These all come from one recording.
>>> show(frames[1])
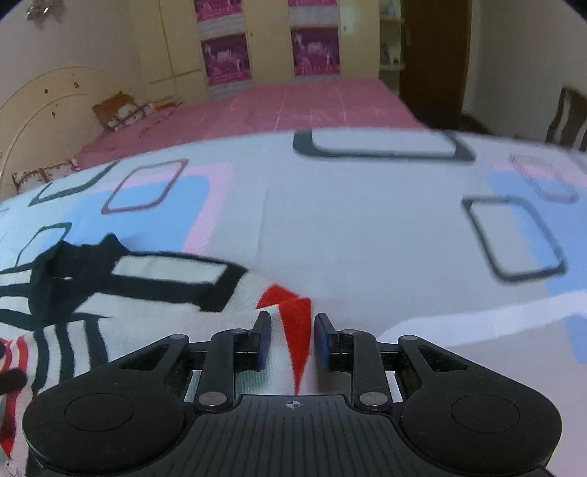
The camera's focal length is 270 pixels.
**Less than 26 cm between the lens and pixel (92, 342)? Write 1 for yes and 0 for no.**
1

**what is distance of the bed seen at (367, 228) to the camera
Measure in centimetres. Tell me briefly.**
It's roughly 23.4 cm from the lens.

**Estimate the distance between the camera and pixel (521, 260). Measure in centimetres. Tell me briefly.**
The depth is 19.0 cm.

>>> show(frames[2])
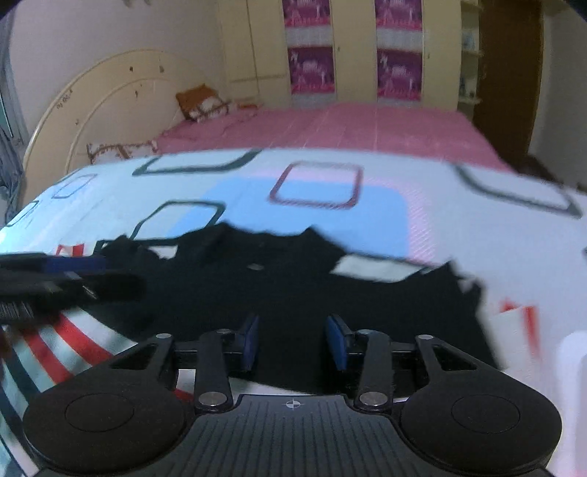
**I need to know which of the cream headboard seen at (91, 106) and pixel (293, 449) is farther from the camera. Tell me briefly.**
The cream headboard seen at (91, 106) is farther.

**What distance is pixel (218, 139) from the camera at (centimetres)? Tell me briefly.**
That's 140.4 cm.

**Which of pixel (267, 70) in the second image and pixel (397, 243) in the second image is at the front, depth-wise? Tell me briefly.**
The closer one is pixel (397, 243) in the second image.

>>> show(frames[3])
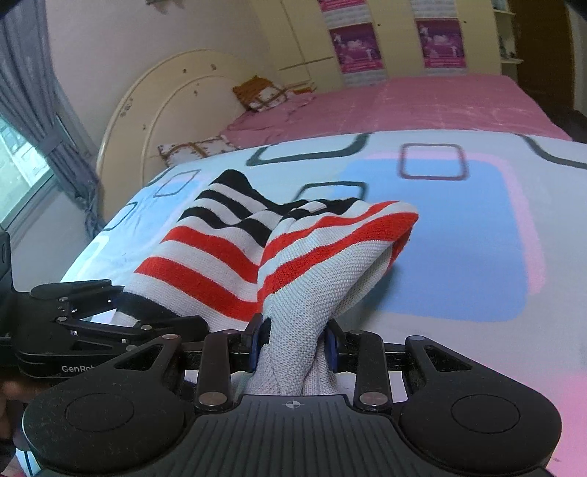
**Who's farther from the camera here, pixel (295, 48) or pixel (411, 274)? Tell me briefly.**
It would be pixel (295, 48).

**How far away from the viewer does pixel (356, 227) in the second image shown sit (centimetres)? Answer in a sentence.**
Pixel (356, 227) in the second image shown sits about 28.1 cm away.

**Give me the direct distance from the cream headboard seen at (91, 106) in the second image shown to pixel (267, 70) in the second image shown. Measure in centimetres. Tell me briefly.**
Around 163.2 cm, point to point.

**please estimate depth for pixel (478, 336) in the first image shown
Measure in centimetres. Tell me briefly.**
15.4 cm from the camera.

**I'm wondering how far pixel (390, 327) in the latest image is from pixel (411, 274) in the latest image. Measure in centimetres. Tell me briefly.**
~6.3 cm

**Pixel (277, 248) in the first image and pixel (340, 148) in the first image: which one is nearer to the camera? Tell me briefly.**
Going with pixel (277, 248) in the first image.

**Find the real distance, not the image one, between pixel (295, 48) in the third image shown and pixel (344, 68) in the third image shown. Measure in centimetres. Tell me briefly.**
Straight line: 48.5 cm.

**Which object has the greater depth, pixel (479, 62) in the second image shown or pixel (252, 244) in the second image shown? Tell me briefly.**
Pixel (479, 62) in the second image shown, it's more distant.

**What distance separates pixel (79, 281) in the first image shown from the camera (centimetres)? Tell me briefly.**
Approximately 21.4 cm.

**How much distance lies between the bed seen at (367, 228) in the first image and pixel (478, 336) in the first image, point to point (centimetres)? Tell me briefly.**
It comes to 13.0 cm.

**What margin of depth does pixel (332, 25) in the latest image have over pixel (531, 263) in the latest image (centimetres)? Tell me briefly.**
That's about 150.5 cm.

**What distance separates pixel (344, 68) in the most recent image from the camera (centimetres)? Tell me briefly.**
200.7 cm.

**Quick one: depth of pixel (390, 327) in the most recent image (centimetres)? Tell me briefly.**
Its depth is about 22.5 cm.

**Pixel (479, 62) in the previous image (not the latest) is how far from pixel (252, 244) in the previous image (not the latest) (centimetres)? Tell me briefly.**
Somewhere around 298.8 cm.

